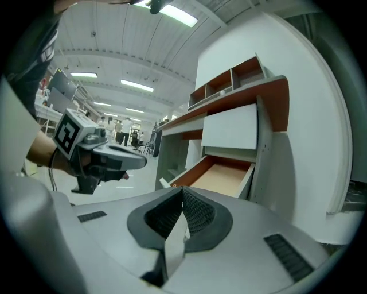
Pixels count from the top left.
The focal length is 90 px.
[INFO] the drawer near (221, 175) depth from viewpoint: 29.1 centimetres
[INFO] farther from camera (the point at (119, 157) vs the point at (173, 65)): The point at (173, 65)
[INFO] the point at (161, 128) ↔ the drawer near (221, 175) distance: 71.0 centimetres
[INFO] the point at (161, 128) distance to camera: 83.8 centimetres
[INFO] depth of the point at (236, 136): 22.0 centimetres
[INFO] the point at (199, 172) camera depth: 32.6 centimetres
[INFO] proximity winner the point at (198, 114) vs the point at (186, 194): The point at (186, 194)
